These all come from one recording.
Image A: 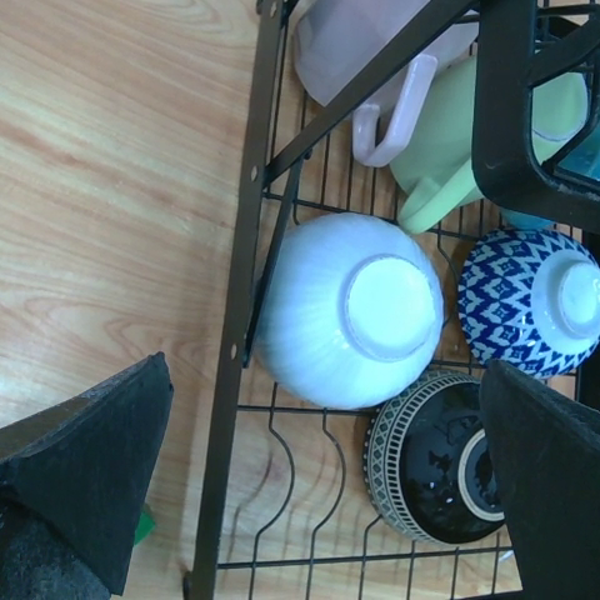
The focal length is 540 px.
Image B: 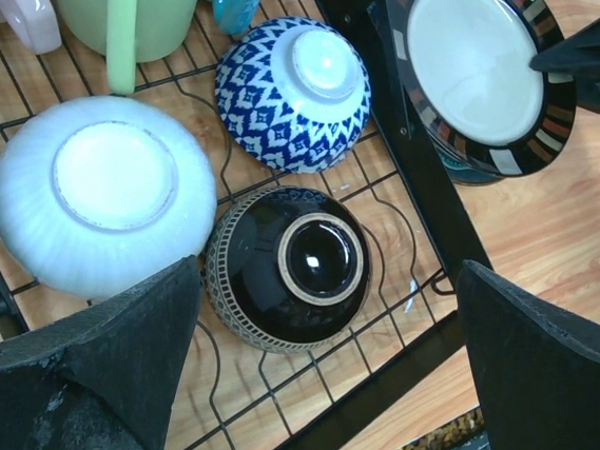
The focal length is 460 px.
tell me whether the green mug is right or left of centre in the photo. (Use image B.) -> left
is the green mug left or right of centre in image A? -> right
